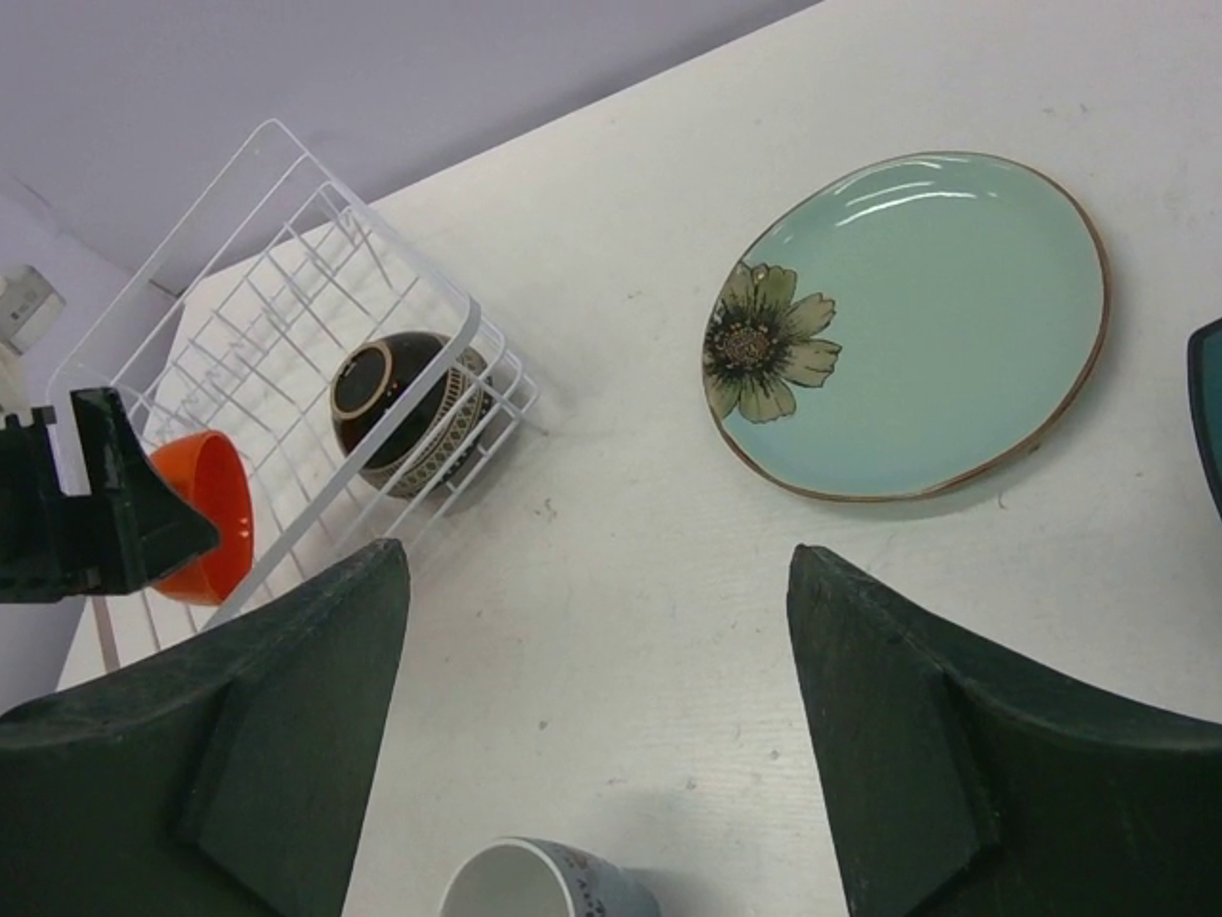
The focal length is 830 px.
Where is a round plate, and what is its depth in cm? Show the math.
Position in the image: (907, 323)
Opposite edges: (719, 421), (1093, 234)
Size in the image = √((1093 - 719)² + (421 - 234)²) = 418 px
Actual size ≈ 19.6 cm
Depth = focal length × actual size / size in the image = 830 × 19.6 / 418 = 38.9 cm
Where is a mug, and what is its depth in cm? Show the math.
Position in the image: (531, 877)
Opposite edges: (455, 876), (629, 876)
Size in the image = 629 - 455 = 174 px
Actual size ≈ 7.4 cm
Depth = focal length × actual size / size in the image = 830 × 7.4 / 174 = 35.3 cm
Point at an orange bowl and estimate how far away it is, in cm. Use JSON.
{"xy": [199, 469], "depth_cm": 49.8}
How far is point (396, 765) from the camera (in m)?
0.487
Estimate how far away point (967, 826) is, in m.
0.076
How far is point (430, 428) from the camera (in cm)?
49.5
